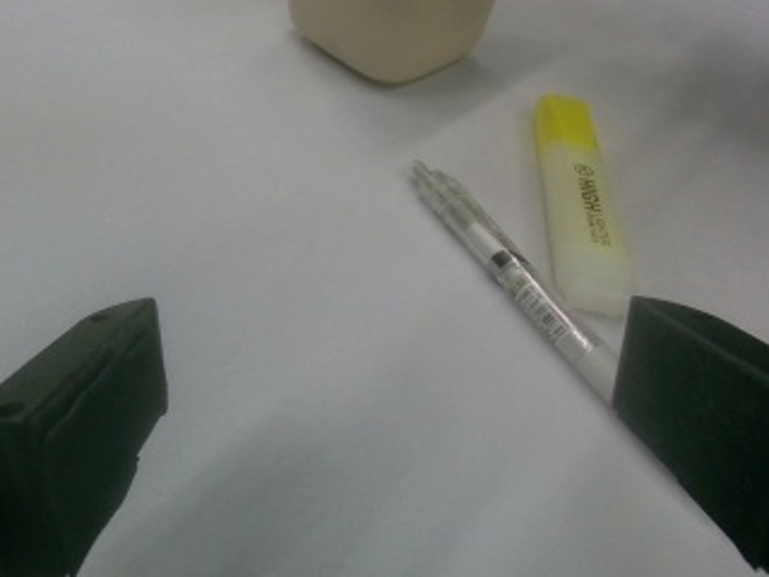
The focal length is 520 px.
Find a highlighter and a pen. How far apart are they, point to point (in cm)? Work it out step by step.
Highlighter: at (592, 268), depth ≈ 17.2 cm
Pen: at (587, 354), depth ≈ 15.7 cm
Difference in the image plane ≈ 2.8 cm
Depth difference = 17.2 - 15.7 = 1.5 cm
Distance = √(difference in the image plane² + depth difference²) = √(2.8² + 1.5²) = 3.2 cm
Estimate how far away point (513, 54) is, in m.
0.29
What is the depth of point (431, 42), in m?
0.23
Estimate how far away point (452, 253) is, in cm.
18.8
